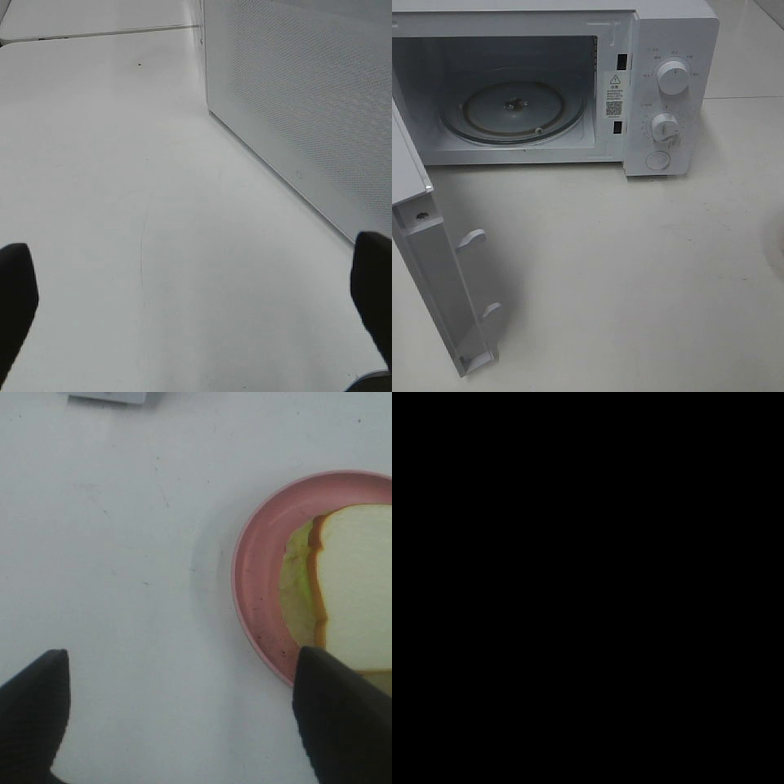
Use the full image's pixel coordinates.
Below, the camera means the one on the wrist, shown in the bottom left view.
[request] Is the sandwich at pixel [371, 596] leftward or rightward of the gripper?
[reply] right
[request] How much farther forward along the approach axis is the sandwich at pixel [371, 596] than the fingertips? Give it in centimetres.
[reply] 17.3
